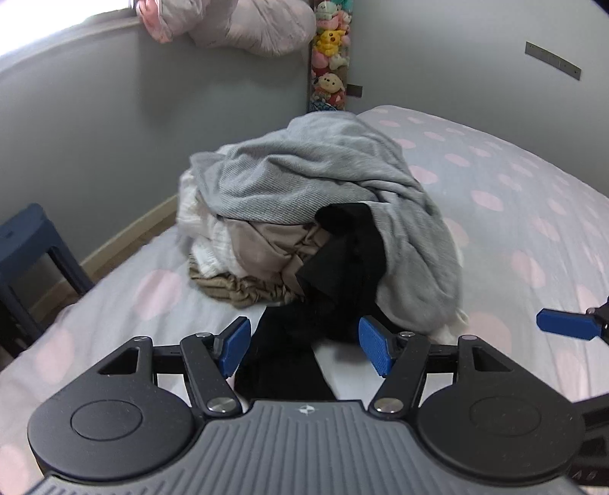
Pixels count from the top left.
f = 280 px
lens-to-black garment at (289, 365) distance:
24.4 cm
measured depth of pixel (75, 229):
85.8 cm
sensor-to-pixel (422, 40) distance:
132.6 cm
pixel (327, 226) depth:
25.2 cm
